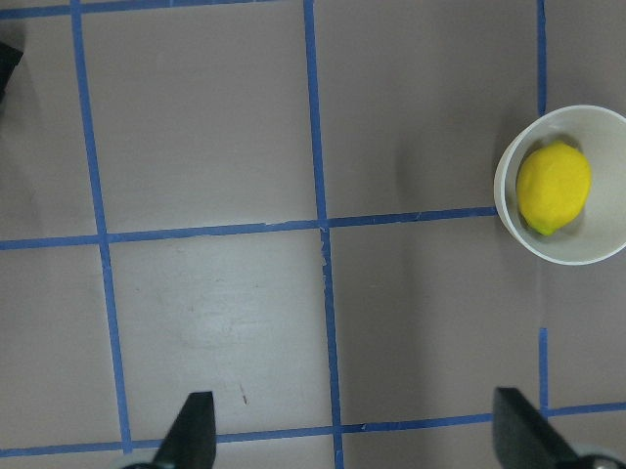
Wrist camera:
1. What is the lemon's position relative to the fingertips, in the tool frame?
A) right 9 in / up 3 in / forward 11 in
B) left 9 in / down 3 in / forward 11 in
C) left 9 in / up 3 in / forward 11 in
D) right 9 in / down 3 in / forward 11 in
A
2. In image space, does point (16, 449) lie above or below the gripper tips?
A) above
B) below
B
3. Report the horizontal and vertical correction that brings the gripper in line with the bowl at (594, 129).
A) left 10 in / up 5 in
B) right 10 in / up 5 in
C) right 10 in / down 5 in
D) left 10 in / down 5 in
B
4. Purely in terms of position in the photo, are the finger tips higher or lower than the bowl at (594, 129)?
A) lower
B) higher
A
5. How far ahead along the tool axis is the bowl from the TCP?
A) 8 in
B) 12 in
B
